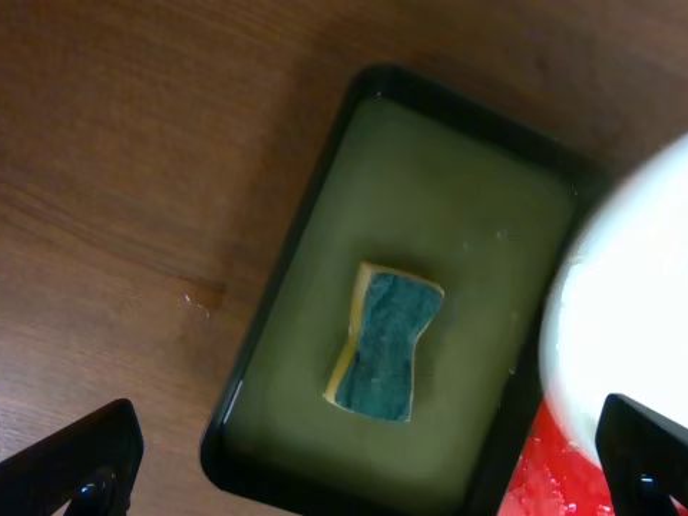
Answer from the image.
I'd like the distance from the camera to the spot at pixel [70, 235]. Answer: ~30.2 centimetres
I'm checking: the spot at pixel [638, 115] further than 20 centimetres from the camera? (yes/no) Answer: Yes
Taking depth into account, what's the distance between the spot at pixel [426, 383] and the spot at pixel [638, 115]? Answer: ~25.6 centimetres
